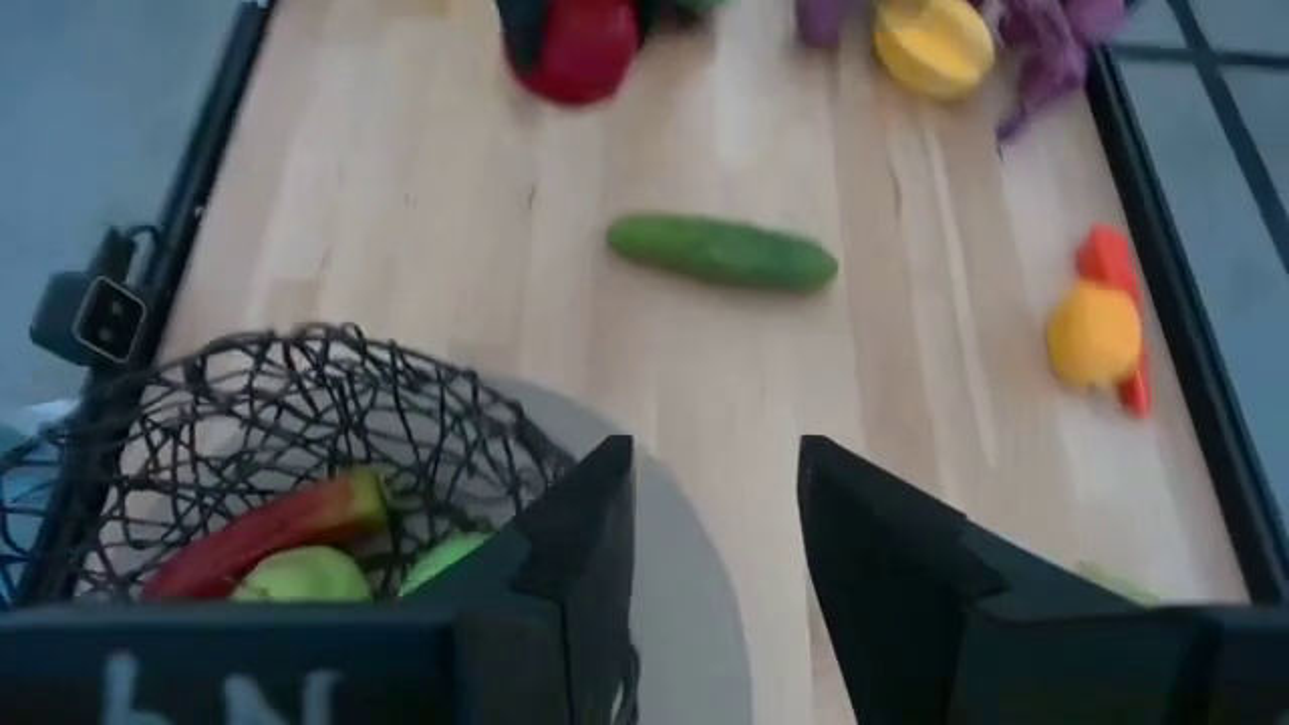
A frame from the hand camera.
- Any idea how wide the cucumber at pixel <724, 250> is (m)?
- 0.046m
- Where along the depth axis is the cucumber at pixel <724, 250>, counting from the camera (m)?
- 0.450m
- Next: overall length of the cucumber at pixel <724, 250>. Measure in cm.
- 16.5cm
